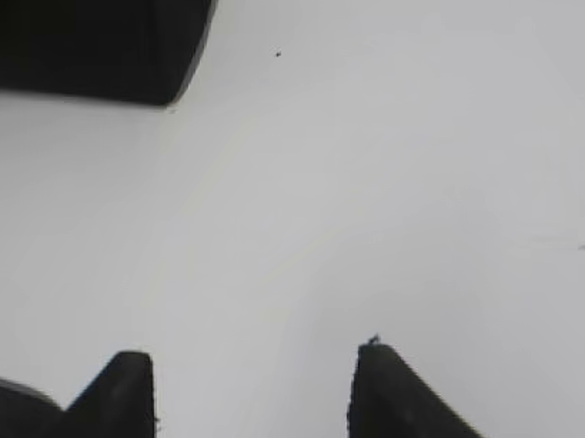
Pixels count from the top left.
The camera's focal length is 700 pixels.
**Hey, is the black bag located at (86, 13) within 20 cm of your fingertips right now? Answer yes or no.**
No

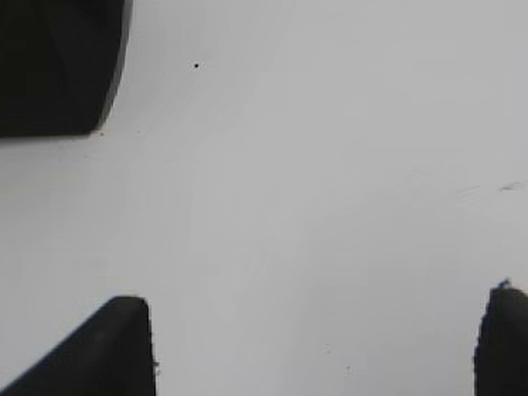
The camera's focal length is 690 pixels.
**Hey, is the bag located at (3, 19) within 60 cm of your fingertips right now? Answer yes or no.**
Yes

